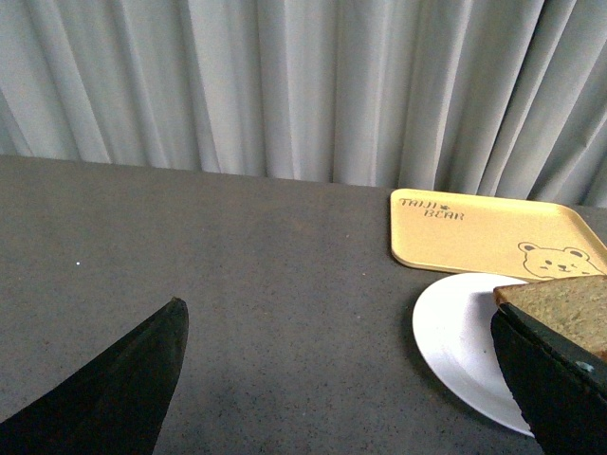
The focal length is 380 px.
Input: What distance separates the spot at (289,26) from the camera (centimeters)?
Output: 58.4
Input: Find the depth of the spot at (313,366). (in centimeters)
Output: 37.2
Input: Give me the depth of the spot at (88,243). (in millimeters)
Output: 552
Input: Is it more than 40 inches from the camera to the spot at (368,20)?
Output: Nope
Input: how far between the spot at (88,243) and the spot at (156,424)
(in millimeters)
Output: 546
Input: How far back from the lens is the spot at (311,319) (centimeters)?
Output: 42.7
